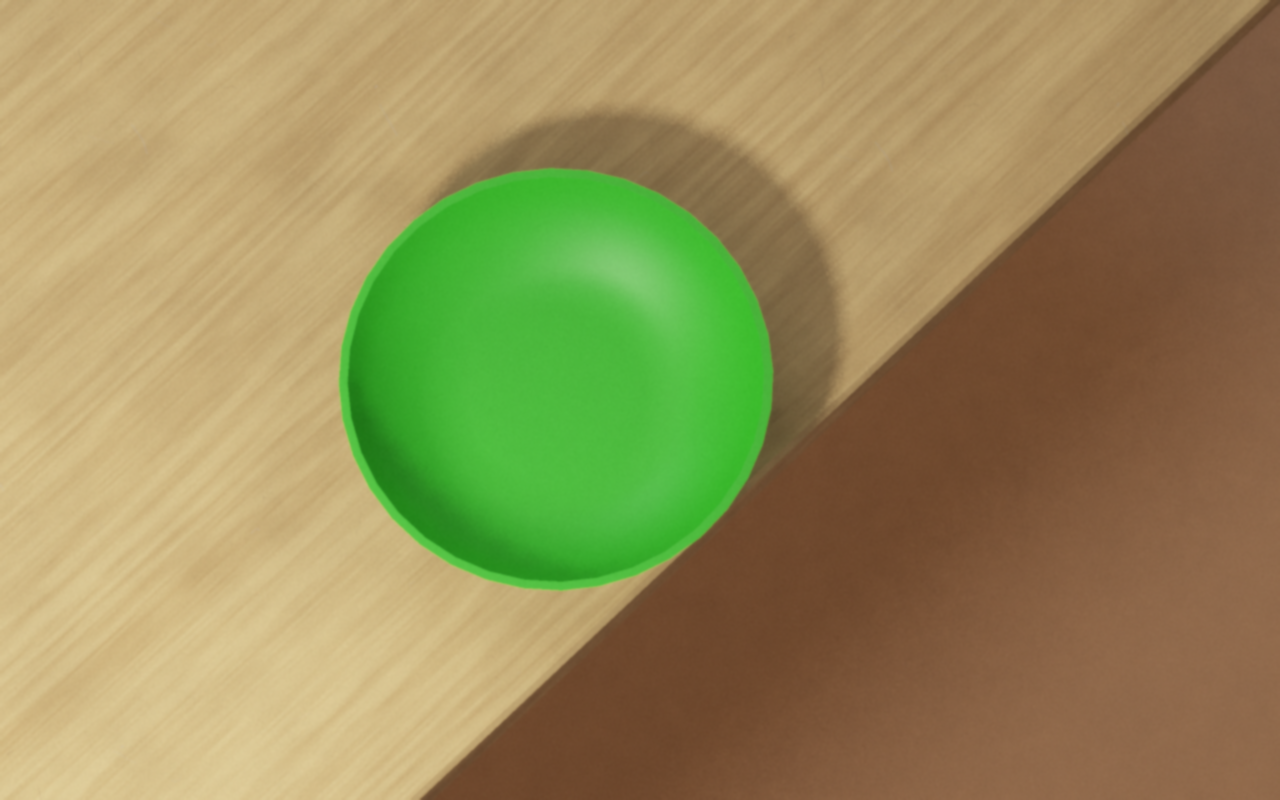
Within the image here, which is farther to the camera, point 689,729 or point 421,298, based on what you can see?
point 689,729

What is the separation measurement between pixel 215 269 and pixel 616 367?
14.3 cm

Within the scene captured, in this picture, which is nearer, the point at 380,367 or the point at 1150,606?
the point at 380,367

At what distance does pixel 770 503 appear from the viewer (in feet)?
7.603

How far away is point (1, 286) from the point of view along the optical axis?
4.866 ft

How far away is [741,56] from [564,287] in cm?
10.5

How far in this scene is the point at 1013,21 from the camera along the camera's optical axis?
1509 mm

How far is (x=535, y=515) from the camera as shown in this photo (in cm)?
146.1

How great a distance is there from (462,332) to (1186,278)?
944mm

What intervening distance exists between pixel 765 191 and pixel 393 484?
169mm

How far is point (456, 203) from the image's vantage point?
1.459 meters

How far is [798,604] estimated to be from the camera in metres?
2.305

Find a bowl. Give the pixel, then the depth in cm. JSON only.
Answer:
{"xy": [555, 379], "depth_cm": 147.3}

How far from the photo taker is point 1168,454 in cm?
232.6

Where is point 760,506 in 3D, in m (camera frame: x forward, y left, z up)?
(2.317, -0.065, -0.057)

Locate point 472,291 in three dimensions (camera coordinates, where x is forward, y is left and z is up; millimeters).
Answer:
(1477, 58, 37)

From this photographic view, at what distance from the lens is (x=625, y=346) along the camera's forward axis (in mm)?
1476
